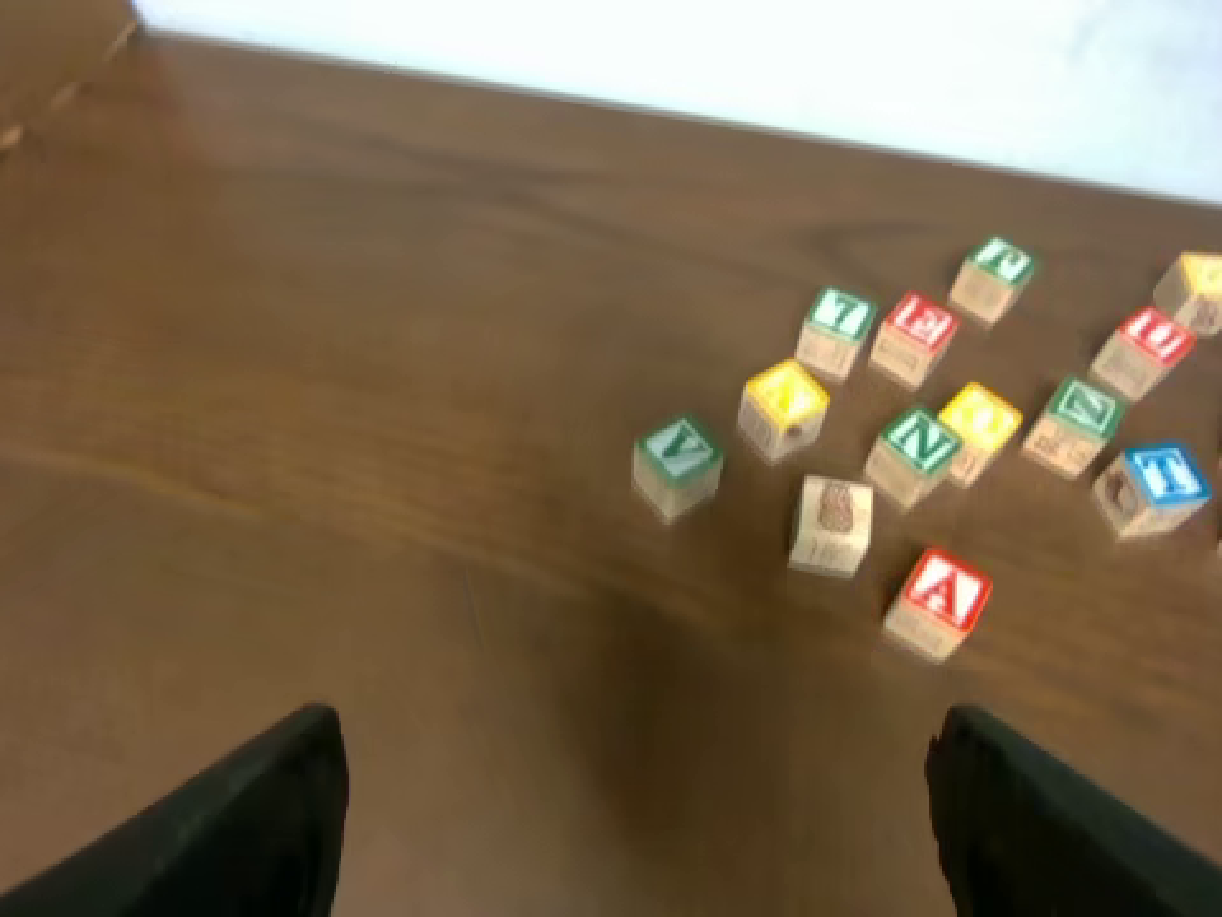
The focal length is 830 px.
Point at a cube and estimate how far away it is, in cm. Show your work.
Position in the image: (935, 612)
Edge pixels: (914, 648), (962, 564)
Size in pixels = sqrt((962 - 914)**2 + (648 - 564)**2) = 97 px
Physical size ~ 4.1 cm
Distance from the camera = focal length * physical size / size in pixels = 830 * 4.1 / 97 = 35.1 cm
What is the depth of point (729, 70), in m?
0.53
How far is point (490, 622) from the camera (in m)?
0.36
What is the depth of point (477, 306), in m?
0.46
